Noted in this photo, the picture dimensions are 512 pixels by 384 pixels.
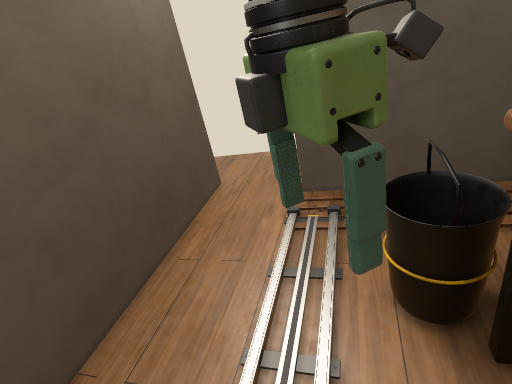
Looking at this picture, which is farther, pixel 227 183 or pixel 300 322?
pixel 227 183

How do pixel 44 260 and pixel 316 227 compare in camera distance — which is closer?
pixel 44 260

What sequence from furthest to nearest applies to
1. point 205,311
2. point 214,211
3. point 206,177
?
point 206,177 > point 214,211 > point 205,311

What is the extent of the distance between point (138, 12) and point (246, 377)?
1.727 metres

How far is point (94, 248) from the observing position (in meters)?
1.230

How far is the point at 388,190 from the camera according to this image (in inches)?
41.24

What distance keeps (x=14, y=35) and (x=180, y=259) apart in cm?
114.3

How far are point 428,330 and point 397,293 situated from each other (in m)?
0.139

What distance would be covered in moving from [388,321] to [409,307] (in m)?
0.087

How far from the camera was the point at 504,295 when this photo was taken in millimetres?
789

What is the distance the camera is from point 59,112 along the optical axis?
1.116 meters

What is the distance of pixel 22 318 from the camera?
958 millimetres

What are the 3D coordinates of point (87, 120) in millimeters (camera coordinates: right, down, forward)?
(-684, -290, 1231)

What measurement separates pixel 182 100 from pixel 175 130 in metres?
0.230

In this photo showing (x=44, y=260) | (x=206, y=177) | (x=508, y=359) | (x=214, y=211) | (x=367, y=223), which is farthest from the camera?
(x=206, y=177)

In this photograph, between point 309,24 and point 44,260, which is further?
point 44,260

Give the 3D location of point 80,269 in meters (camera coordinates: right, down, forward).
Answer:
(-0.673, 0.297, 1.163)

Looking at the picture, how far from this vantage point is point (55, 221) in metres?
1.078

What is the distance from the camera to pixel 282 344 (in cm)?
106.2

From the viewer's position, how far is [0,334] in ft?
2.945

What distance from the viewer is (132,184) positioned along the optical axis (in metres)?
1.456

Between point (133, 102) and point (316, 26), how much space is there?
1.511 m

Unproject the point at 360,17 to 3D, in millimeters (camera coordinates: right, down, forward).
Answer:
(502, -838, 1455)
